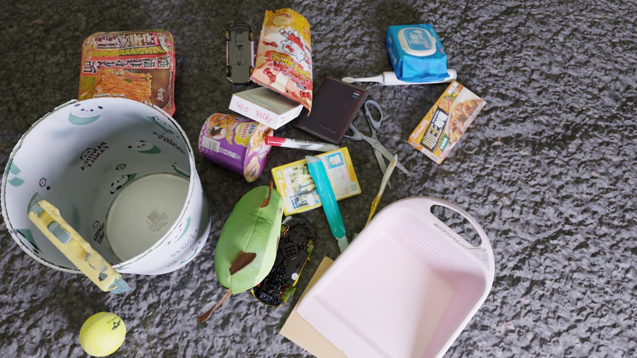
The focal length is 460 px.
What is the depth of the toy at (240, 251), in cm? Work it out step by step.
Edges: (272, 182), (199, 321)
Actual span across the view ≈ 23.7 cm
Apparent span = √((272 - 199)² + (321 - 182)²) = 157 px
Depth = focal length · actual span / apparent span = 460 · 23.7 / 157 = 69.4 cm
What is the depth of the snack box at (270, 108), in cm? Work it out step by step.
Edges: (234, 93), (292, 120)
Actual span across the view ≈ 11.0 cm
Apparent span = √((292 - 234)² + (120 - 93)²) = 64 px
Depth = focal length · actual span / apparent span = 460 · 11.0 / 64 = 79.1 cm
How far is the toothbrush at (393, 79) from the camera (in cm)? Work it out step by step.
Edges: (342, 81), (456, 75)
Actual span across the view ≈ 22.0 cm
Apparent span = √((456 - 342)² + (81 - 75)²) = 114 px
Depth = focal length · actual span / apparent span = 460 · 22.0 / 114 = 88.8 cm
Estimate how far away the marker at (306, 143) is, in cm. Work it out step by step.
Edges: (264, 140), (337, 149)
Actual span across the view ≈ 12.9 cm
Apparent span = √((337 - 264)² + (149 - 140)²) = 74 px
Depth = focal length · actual span / apparent span = 460 · 12.9 / 74 = 80.2 cm
